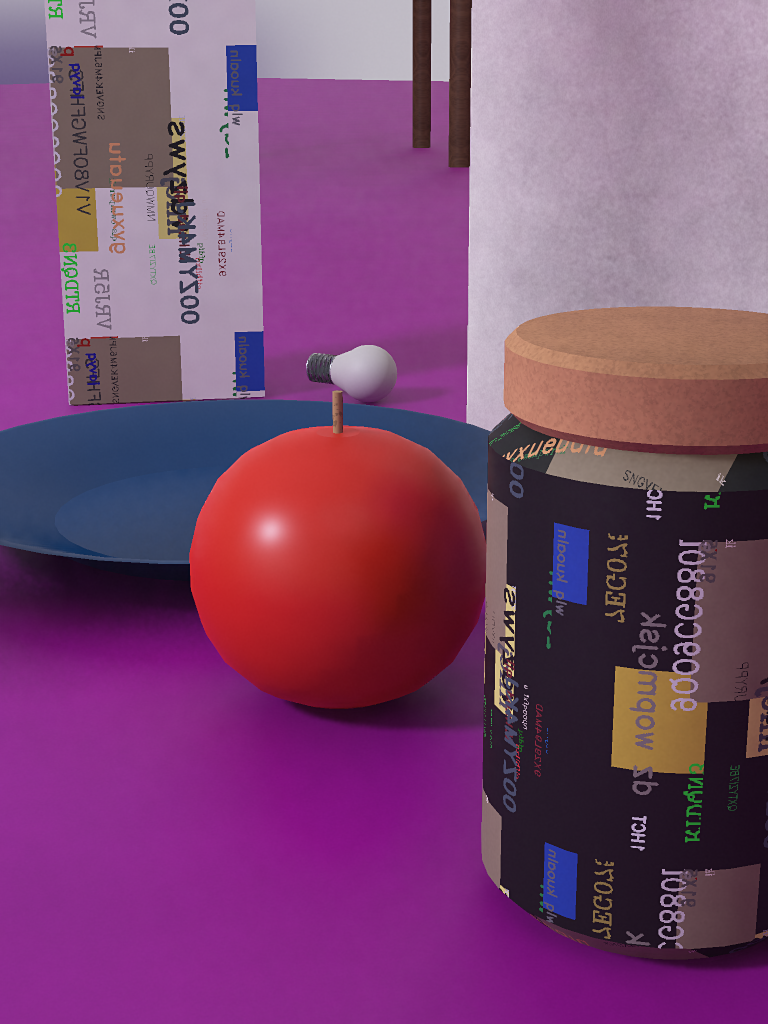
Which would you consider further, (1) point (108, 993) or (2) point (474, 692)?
(2) point (474, 692)

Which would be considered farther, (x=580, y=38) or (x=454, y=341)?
(x=454, y=341)

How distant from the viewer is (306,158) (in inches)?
86.78

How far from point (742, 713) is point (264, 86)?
17.660 feet

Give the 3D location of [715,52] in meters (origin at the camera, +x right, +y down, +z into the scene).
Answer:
(0.111, -0.153, 0.530)

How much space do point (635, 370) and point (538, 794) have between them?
0.263 ft

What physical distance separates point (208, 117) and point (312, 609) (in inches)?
15.57

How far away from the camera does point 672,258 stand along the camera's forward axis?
56.3 centimetres

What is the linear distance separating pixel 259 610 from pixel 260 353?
0.381m

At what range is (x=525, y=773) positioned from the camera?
28.8cm

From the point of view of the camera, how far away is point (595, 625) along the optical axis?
0.885 feet

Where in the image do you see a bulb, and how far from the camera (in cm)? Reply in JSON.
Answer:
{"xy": [356, 372], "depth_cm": 71.8}

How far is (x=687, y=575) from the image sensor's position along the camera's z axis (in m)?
0.262

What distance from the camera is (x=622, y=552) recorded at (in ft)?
0.866

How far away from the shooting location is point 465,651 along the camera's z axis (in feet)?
1.429

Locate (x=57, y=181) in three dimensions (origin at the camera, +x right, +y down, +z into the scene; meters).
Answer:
(-0.143, -0.145, 0.697)

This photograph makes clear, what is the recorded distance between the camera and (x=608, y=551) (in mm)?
265

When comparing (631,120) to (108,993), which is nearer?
(108,993)
